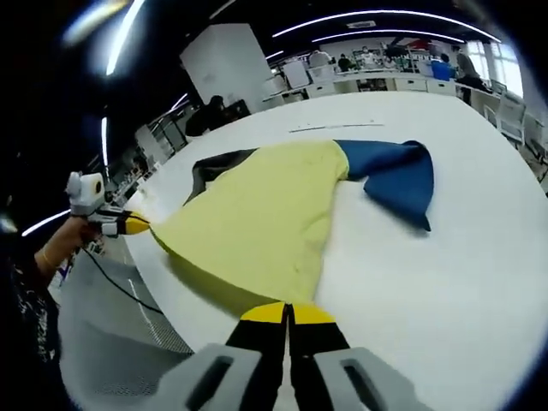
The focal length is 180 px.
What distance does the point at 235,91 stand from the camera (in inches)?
87.56

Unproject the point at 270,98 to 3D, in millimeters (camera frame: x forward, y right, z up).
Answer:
(2367, -214, 1877)

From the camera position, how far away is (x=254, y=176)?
35.8 cm

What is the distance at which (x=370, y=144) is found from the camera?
0.300 metres

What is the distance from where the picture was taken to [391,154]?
0.243 m

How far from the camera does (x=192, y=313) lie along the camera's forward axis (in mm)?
190

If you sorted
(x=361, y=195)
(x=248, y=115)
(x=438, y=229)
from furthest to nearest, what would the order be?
1. (x=248, y=115)
2. (x=361, y=195)
3. (x=438, y=229)

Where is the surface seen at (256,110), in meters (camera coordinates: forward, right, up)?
(2.470, -0.435, 1.730)

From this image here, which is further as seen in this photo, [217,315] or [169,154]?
[169,154]

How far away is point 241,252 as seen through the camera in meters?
0.215

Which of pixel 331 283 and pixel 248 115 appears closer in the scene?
pixel 331 283

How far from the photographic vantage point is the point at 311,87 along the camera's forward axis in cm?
184.9

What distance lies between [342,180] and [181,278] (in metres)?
0.303

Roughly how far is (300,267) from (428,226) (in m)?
0.148

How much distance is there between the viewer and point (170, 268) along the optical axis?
0.272m

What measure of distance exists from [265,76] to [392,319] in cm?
354.8

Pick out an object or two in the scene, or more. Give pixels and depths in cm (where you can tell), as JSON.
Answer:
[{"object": "blue sleeve", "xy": [390, 171], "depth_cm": 23.9}, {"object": "white table", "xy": [445, 257]}]

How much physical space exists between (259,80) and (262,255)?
3253 millimetres
